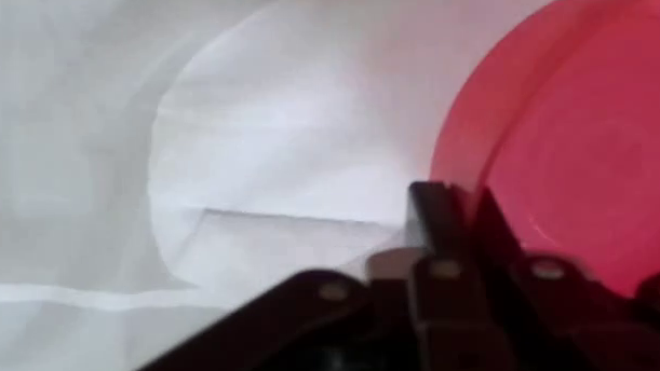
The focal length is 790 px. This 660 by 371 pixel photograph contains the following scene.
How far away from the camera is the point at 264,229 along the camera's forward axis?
0.766 feet

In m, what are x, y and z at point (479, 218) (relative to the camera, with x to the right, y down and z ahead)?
(0.028, 0.006, 0.152)

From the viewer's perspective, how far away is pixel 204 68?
221 millimetres

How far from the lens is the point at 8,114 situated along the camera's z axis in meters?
0.21

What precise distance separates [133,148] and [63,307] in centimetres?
5.2

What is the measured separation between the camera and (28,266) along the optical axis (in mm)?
227

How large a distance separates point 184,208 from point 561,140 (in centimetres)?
10.6

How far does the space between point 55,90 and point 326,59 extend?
7.6 cm

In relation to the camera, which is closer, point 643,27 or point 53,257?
point 643,27

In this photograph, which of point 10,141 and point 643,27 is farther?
point 10,141

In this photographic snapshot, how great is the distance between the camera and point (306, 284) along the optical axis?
0.12 meters

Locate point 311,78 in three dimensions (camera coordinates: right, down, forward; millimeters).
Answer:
(-5, -31, 225)

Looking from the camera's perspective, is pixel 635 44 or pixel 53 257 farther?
pixel 53 257

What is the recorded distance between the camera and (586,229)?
0.668 ft

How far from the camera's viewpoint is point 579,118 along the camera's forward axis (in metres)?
0.19

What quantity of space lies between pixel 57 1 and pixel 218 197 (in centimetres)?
7.0

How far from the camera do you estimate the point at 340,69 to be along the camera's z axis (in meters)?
0.23

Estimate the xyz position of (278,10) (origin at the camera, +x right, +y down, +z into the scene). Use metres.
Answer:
(-0.015, -0.049, 0.220)

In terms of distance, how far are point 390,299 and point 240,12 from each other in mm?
118

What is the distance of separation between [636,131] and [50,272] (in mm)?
164

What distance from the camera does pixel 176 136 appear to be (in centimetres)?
22.4
